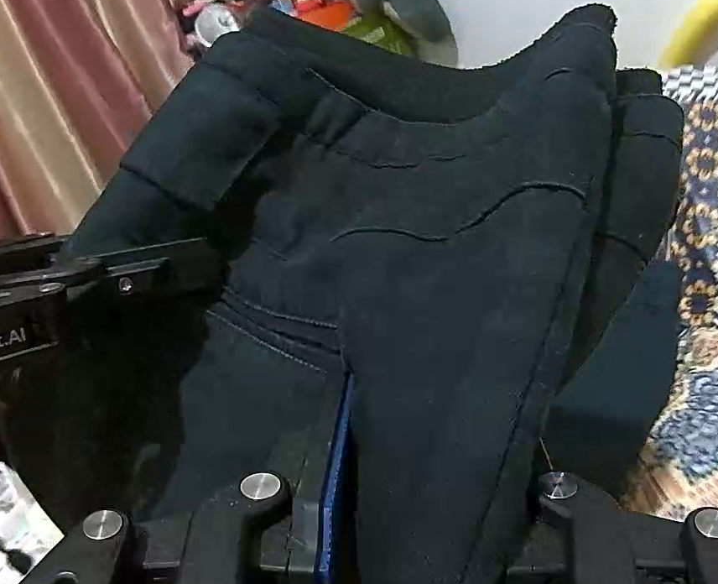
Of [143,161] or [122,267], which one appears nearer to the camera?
[122,267]

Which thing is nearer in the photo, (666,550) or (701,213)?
(666,550)

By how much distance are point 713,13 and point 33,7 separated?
1.882 meters

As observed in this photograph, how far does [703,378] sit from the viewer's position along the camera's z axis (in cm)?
29.3

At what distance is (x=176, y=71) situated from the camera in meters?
1.589

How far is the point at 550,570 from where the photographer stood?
6.6 cm

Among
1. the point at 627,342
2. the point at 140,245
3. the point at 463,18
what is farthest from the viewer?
the point at 463,18

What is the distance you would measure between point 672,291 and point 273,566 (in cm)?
37.0

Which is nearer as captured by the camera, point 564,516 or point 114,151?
point 564,516

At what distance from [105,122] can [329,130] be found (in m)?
1.505

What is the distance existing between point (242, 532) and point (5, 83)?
5.457 feet

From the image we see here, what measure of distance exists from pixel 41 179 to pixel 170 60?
1.967ft

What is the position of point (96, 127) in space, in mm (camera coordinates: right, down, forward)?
(-822, -491, 1407)

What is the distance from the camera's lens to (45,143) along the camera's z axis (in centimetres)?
131.1

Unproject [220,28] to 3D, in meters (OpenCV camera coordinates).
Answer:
(-0.483, -0.872, 1.545)

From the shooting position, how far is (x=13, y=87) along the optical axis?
121.0 cm

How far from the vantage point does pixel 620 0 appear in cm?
102.9

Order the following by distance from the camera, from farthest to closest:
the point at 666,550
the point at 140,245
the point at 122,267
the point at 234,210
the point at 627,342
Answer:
the point at 627,342 > the point at 234,210 > the point at 140,245 > the point at 122,267 > the point at 666,550

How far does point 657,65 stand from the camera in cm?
108.1

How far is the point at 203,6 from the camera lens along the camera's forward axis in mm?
1553

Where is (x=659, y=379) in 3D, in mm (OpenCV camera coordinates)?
(209, 65, 318)

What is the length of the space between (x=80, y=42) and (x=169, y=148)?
5.164 ft

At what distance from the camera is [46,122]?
4.268 ft
